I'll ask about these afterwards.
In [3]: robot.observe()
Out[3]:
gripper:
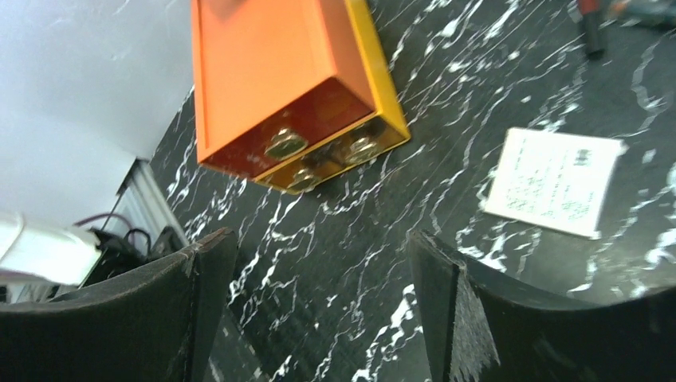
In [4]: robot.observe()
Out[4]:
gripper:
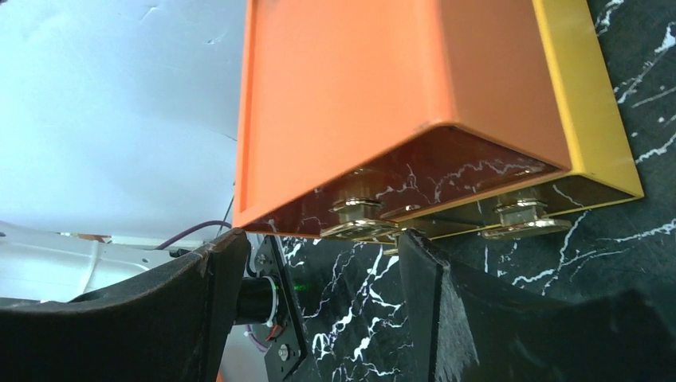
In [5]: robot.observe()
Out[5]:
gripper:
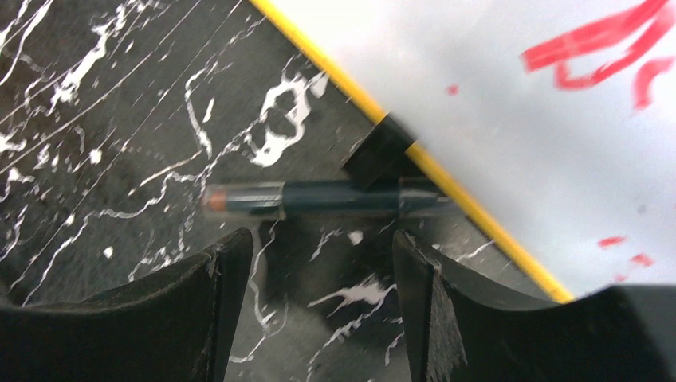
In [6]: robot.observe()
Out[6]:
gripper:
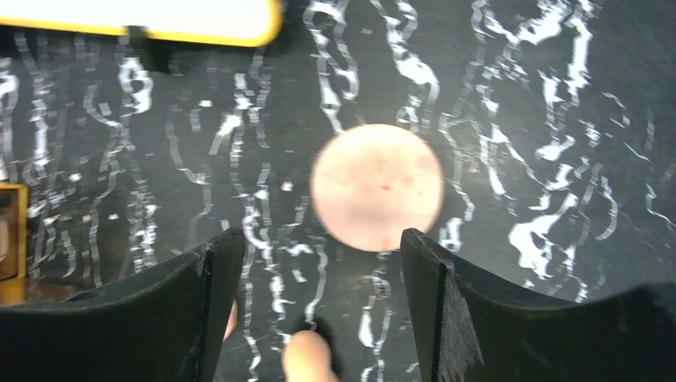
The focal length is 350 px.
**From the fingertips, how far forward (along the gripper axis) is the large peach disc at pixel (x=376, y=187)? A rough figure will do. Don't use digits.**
Sixty-nine millimetres.

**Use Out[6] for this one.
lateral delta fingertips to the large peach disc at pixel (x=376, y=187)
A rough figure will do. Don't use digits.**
Thirty-four millimetres to the right.

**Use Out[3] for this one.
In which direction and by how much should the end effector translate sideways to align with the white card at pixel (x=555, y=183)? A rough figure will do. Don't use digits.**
One hundred eighty-three millimetres to the right.

